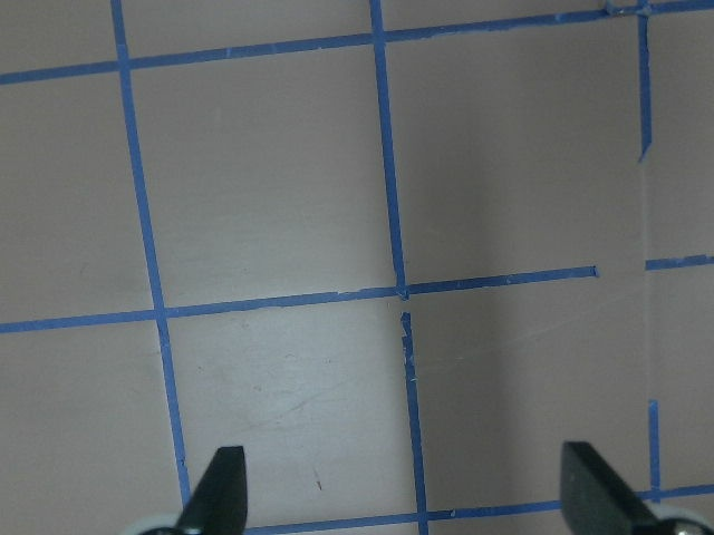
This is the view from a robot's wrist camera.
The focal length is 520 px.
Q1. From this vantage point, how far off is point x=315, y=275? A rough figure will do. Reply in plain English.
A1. The depth at point x=315, y=275 is 51 cm.

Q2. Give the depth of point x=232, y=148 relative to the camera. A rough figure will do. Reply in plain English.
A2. Point x=232, y=148 is at a depth of 49 cm.

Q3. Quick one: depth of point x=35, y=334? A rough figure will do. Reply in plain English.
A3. The estimated depth of point x=35, y=334 from the camera is 51 cm.

